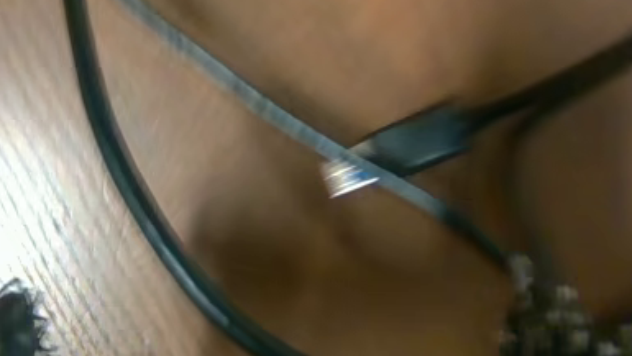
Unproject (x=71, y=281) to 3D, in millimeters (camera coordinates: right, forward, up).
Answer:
(-69, 146, -29)

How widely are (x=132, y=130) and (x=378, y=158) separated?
73 millimetres

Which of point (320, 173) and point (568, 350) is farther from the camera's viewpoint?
point (320, 173)

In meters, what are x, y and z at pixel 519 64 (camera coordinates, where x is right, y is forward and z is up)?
(0.063, 0.173, 0.036)

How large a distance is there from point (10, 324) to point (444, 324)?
4.80 inches

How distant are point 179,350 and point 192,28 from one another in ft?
0.308

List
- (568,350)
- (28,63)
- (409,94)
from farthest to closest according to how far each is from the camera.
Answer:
(409,94) → (28,63) → (568,350)

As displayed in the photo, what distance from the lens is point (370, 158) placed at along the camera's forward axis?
16.3cm

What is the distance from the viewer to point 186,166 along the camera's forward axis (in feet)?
0.500

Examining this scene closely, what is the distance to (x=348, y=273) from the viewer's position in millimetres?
163

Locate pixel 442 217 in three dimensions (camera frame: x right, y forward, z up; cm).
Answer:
(3.8, 16.8, -1.2)

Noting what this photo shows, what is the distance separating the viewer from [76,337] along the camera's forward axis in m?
0.147

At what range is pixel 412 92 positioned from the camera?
0.166m

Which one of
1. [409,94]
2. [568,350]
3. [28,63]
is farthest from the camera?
[409,94]

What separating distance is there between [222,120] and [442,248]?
0.077 meters

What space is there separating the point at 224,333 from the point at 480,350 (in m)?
0.078

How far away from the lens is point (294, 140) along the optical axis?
15.9cm

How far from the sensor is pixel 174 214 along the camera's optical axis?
0.498ft

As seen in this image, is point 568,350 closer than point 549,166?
Yes

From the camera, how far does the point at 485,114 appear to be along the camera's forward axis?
6.72 inches

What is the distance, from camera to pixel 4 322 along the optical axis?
0.092 meters

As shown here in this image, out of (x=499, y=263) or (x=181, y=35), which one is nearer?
(x=181, y=35)
